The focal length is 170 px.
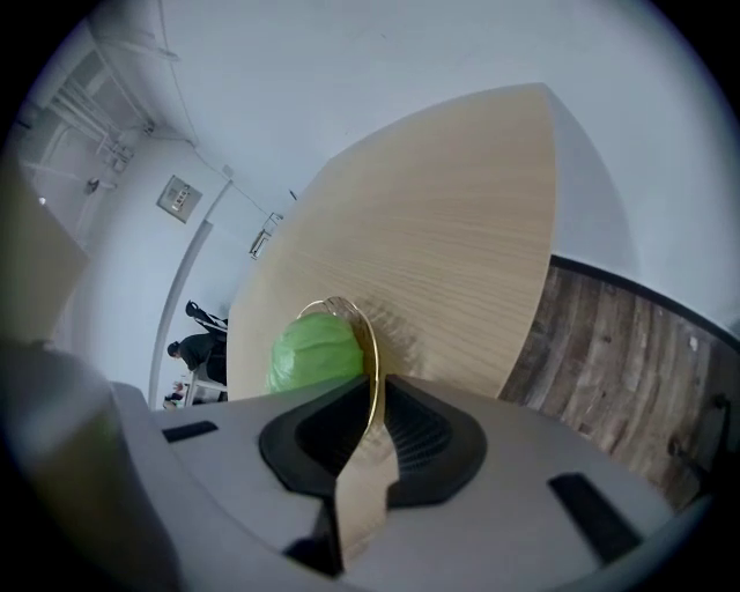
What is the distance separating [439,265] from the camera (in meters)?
0.14

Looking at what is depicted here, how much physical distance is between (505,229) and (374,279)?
13.3cm

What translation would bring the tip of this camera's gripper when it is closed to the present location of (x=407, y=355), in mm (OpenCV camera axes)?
(34, -6, 22)

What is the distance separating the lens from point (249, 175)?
4.885 ft

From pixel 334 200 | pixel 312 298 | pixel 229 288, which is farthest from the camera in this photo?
pixel 229 288

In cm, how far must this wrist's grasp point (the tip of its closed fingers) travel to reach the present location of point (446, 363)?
5.8

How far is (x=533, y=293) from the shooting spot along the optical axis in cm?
8.9

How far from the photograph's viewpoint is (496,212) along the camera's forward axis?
0.13 metres

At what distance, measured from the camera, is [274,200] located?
1941mm

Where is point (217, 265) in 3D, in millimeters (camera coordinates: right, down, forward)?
(-2392, -451, 2151)

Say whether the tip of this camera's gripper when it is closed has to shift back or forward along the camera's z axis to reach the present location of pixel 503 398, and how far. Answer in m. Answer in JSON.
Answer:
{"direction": "back", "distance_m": 0.029}

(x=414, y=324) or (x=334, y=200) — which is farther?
(x=334, y=200)

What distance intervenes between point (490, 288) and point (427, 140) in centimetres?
32.9

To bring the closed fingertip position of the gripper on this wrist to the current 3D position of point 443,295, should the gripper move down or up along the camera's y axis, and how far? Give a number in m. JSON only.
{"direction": "up", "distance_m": 0.052}

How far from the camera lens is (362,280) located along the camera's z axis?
0.20 meters

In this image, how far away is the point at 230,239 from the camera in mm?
2156

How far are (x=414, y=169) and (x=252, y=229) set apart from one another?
9.670 ft

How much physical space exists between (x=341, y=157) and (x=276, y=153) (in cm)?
77.6

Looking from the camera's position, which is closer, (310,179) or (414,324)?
(414,324)

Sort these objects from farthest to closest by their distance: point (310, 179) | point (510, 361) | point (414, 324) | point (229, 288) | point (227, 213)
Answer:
point (229, 288) → point (227, 213) → point (310, 179) → point (414, 324) → point (510, 361)

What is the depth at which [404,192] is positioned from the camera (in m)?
0.23

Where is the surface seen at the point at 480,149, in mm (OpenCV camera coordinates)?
(142, -192, 168)

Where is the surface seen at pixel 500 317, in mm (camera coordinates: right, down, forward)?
(84, 15, 99)

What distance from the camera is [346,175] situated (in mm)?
446

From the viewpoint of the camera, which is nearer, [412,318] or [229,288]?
[412,318]

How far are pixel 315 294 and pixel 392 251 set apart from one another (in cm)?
13.5

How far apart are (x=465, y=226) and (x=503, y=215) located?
3.5 cm
